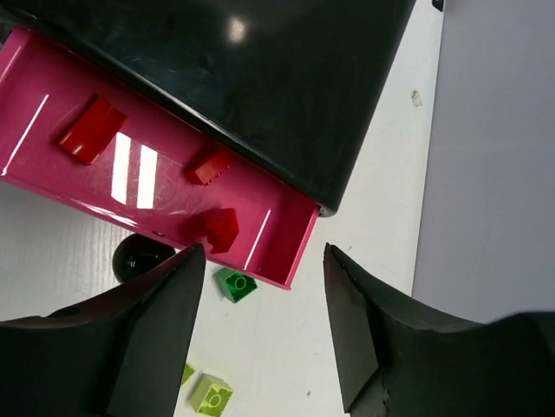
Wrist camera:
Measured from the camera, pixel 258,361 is 0.409 m away.
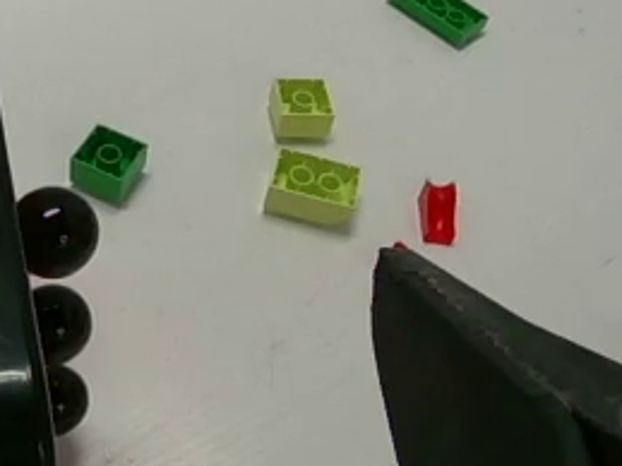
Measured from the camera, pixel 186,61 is 0.593 m away.
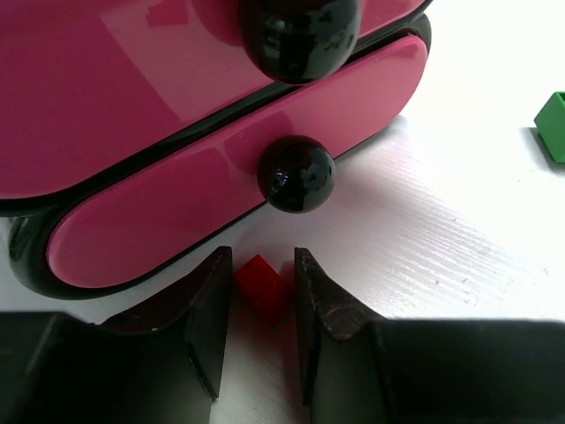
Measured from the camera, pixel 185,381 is 0.086 m away.
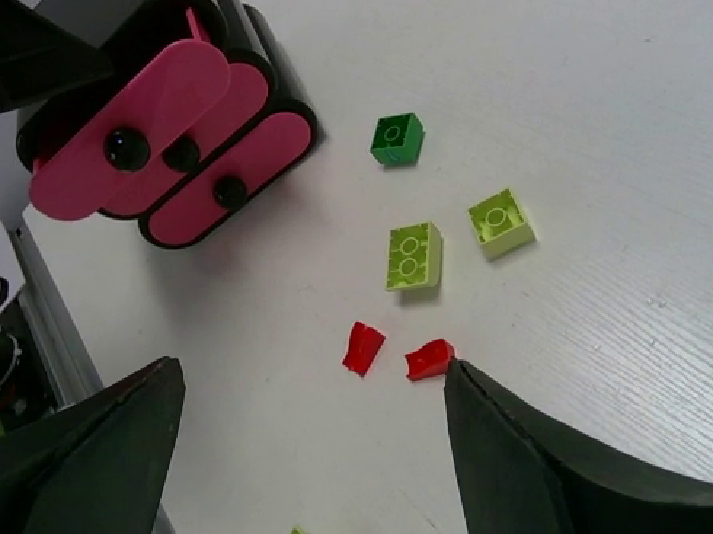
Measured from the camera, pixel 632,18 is 0.408 m away.
